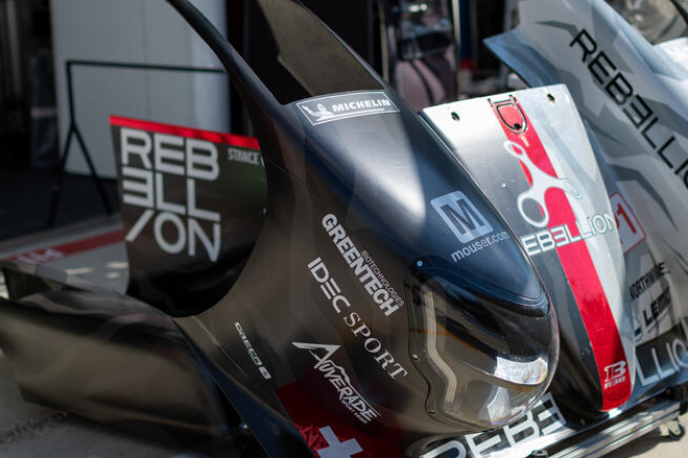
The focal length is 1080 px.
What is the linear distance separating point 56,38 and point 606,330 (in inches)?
225

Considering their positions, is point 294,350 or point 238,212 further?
point 238,212

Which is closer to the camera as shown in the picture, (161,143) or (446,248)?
(446,248)

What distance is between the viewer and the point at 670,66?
12.6ft

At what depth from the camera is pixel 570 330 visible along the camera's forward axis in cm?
321

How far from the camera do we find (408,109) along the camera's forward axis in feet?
10.3

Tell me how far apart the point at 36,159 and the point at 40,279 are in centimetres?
393

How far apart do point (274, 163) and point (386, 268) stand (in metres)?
0.45

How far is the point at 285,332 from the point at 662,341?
1386 millimetres

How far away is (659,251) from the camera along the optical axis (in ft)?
12.1

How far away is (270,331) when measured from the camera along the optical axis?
306cm

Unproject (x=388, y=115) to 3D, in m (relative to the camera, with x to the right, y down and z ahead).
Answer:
(0.13, -0.33, 3.10)

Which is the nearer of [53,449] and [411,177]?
[411,177]

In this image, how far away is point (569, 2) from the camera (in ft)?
12.9

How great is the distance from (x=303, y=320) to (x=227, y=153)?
1124mm

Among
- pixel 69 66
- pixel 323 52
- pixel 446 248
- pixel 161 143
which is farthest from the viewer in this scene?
pixel 69 66

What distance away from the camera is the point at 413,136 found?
10.0 feet

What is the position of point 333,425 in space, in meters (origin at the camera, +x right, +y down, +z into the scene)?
(-0.03, 0.54, 2.97)

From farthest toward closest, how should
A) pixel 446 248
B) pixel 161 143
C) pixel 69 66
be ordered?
pixel 69 66
pixel 161 143
pixel 446 248

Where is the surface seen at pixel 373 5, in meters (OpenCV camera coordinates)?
(0.18, -1.39, 6.73)

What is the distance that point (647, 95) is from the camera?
3.79m

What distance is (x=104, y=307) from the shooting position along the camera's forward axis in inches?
149

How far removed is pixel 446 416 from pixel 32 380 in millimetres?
1742
